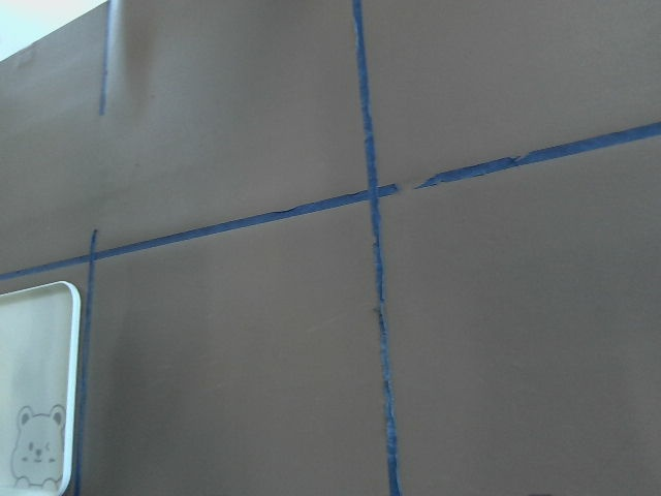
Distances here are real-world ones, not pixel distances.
[request] Can you measure pixel (474, 53) to pixel (101, 426)?
[reply] 541 millimetres
[request] How much distance separates the camera from pixel (474, 53)?
[reply] 421 millimetres
[request] Pixel (293, 441) is how far from the camera?
[reply] 428 millimetres
[request] Calculate the distance from pixel (293, 441) to pixel (198, 291).
[reply] 181 millimetres
